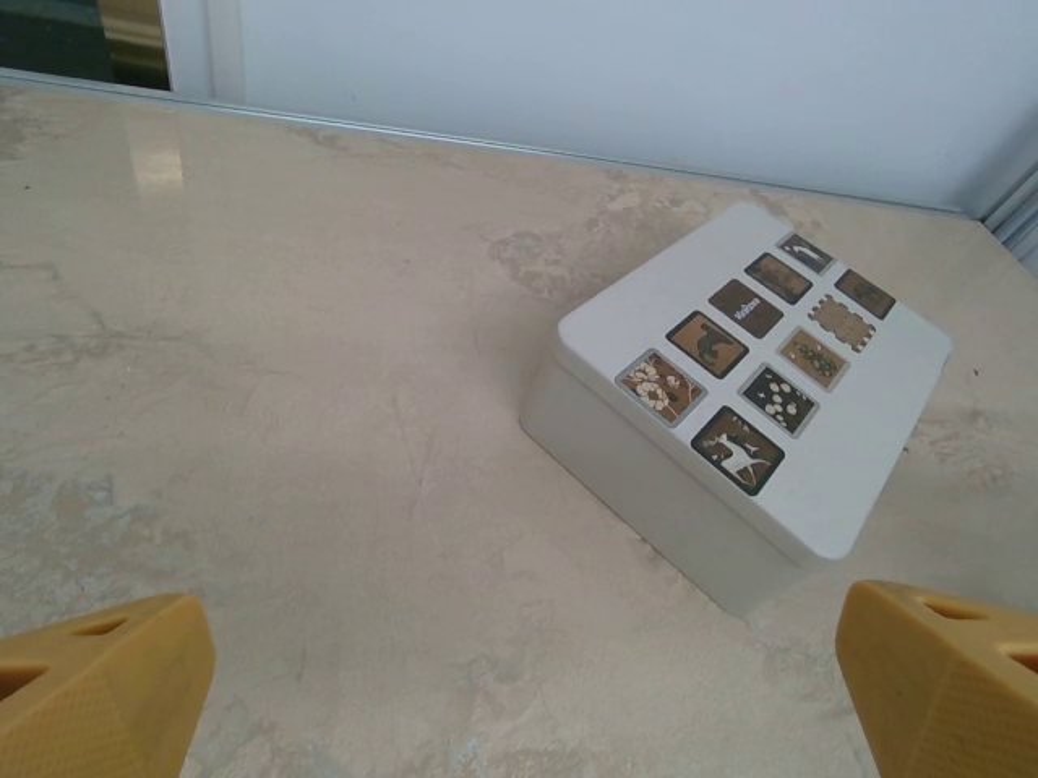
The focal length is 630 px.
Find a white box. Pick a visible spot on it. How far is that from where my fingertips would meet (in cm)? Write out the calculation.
Where the fingertips would meet: at (517, 615), depth: about 9.4 cm
White box: at (730, 487), depth: about 29.8 cm
Forward = object depth - fingertip depth = 29.8 - 9.4 = 20.4 cm
Right of the fingertips: about 10.2 cm
Down from the fingertips: about 1.4 cm
Straight-line distance = sqrt(forward^2 + right^2 + down^2) = sqrt(20.4^2 + 10.2^2 + 1.4^2) = 22.9 cm
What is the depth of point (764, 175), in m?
0.785
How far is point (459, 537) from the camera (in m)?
0.335
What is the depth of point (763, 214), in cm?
46.5
